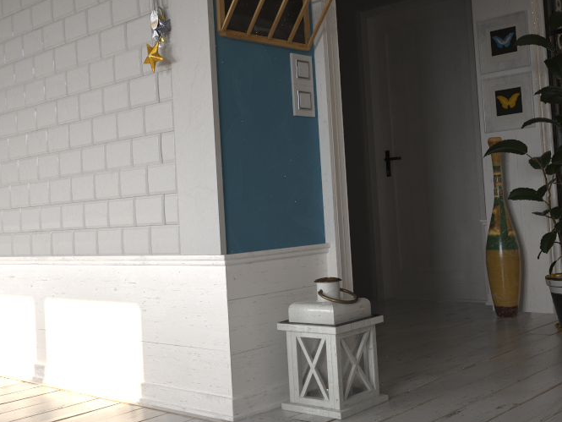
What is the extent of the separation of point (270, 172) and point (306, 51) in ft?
1.88

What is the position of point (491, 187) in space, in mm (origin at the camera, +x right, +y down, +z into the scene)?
(1393, -156, 4868)

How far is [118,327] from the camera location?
325cm

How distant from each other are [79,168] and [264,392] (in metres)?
1.32

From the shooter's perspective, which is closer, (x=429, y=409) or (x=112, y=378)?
(x=429, y=409)

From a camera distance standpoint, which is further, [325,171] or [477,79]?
[477,79]

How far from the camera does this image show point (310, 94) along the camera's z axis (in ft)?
10.2

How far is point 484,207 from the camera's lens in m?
5.23

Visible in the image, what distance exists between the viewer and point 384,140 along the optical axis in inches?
233

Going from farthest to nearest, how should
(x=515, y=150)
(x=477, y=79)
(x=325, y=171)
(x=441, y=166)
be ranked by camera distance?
1. (x=441, y=166)
2. (x=477, y=79)
3. (x=515, y=150)
4. (x=325, y=171)

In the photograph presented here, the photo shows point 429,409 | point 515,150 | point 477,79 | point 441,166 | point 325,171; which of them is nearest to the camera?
point 429,409

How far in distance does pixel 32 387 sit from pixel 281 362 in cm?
132

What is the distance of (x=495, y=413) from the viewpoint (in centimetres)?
256

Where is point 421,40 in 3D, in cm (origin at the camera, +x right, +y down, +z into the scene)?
(108, -131, 564)

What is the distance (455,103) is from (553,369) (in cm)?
276

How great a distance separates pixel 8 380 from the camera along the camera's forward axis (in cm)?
377

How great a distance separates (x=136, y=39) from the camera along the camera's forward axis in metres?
3.05

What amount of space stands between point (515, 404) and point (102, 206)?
6.07 feet

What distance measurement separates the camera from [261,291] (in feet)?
9.45

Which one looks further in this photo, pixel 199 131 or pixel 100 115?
pixel 100 115

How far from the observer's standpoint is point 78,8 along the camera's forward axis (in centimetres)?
335

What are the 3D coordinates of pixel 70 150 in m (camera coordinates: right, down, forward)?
(-0.94, -0.27, 3.43)

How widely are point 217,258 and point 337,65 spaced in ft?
3.42
